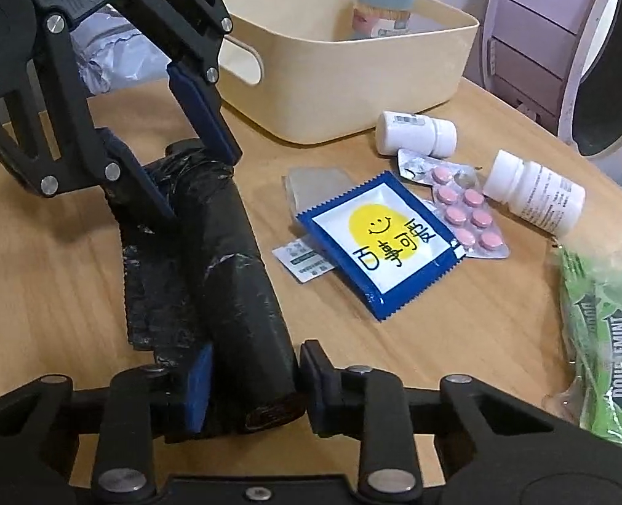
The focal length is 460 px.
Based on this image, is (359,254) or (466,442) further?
(359,254)

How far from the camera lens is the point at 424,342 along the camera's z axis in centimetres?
18.9

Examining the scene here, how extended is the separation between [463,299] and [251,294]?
111 millimetres

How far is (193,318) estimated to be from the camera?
0.16 meters

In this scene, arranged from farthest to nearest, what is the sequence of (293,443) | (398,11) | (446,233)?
(398,11) > (446,233) > (293,443)

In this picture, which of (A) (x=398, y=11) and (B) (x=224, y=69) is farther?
(A) (x=398, y=11)

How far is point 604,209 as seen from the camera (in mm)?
284

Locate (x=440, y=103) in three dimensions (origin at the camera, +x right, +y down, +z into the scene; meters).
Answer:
(0.105, -0.117, 0.345)

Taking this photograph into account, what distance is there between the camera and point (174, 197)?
196 millimetres

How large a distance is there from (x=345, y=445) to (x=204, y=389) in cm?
6.5

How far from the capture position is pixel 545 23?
2.707ft

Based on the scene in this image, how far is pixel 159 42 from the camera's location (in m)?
0.18

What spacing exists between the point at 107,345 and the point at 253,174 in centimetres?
12.7

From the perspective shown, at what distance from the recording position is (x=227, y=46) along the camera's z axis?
0.868 feet

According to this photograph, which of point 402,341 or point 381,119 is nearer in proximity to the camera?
point 402,341

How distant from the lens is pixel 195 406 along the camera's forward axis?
9.9cm

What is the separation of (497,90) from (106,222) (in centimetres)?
116.4

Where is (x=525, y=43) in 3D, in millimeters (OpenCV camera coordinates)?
(510, -471, 903)

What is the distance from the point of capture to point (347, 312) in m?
0.20

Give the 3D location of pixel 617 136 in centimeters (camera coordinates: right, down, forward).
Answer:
(101.0, -36.1, 122.1)

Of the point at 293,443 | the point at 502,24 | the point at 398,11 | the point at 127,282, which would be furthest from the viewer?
the point at 502,24

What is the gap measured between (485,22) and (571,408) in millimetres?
1056

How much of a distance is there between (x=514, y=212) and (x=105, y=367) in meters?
0.23
